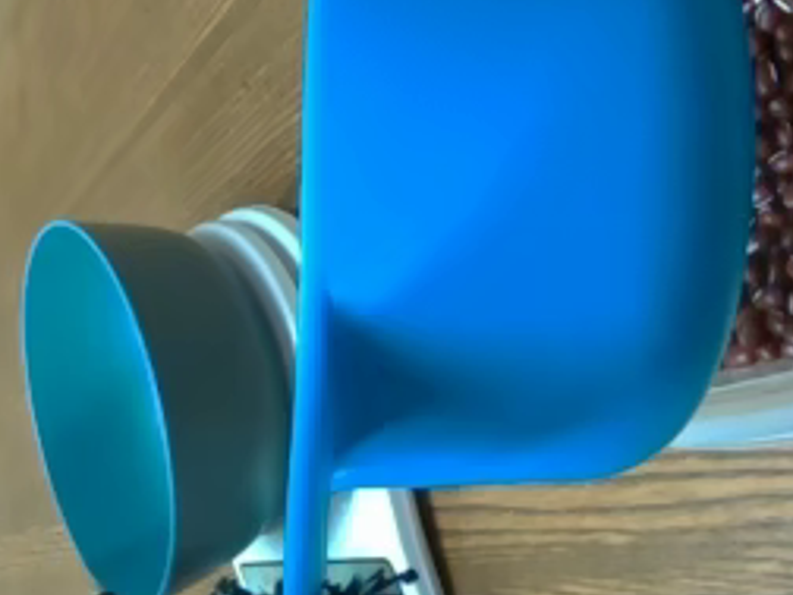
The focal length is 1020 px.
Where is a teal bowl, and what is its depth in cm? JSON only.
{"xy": [155, 360], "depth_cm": 35.8}
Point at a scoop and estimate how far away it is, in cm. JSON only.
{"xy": [527, 187], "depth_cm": 9.2}
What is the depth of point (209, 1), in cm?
50.6
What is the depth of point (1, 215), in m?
0.867
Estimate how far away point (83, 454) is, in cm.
49.1
